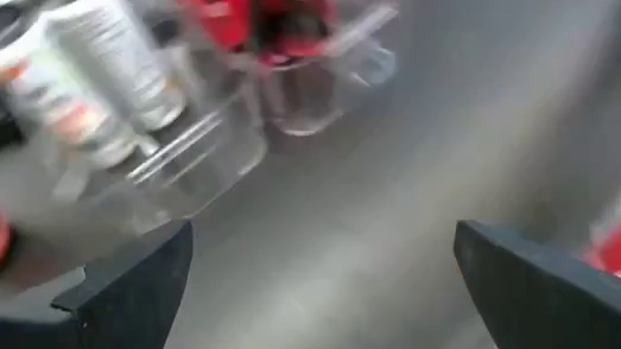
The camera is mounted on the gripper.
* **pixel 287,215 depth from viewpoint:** 33.9 cm
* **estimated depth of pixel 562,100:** 36.2 cm
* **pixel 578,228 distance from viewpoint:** 30.7 cm
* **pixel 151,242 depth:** 8.5 cm
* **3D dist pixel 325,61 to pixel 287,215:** 17.7 cm
